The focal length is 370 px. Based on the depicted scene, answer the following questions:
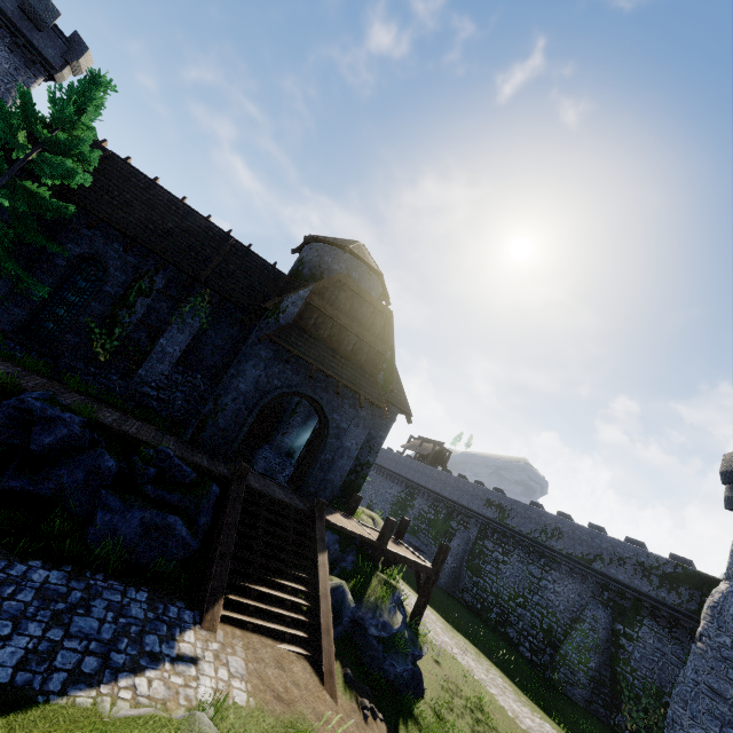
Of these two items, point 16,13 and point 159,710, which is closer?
point 159,710

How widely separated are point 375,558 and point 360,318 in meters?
9.68

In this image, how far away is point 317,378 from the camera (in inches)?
608

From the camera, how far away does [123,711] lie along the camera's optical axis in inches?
189

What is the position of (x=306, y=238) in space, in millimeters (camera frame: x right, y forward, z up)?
(-3281, 20000, 6969)

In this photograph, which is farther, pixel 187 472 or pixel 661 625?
pixel 661 625

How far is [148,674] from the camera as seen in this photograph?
568 cm

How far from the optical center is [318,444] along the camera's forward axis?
1550 centimetres

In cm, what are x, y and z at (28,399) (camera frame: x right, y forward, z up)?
(-747, 809, -72)

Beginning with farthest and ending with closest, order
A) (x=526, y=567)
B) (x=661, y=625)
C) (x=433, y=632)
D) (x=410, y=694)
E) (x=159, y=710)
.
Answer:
(x=526, y=567) > (x=661, y=625) > (x=433, y=632) > (x=410, y=694) > (x=159, y=710)

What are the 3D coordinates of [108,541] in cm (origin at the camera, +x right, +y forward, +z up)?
(-554, 787, -375)

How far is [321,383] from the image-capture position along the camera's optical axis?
15.5m

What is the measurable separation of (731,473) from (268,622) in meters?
25.5

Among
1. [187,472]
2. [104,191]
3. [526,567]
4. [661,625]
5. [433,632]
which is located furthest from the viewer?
[526,567]

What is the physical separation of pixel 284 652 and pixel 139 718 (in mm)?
4178

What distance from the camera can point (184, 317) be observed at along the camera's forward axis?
15.8 m

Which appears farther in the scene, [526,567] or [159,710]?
[526,567]

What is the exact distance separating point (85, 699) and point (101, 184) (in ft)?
56.0

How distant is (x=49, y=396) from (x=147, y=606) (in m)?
5.36

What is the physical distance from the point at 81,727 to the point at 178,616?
10.4ft

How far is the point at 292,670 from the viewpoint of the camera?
25.6 feet

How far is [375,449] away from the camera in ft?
65.7

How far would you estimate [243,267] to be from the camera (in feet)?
58.3
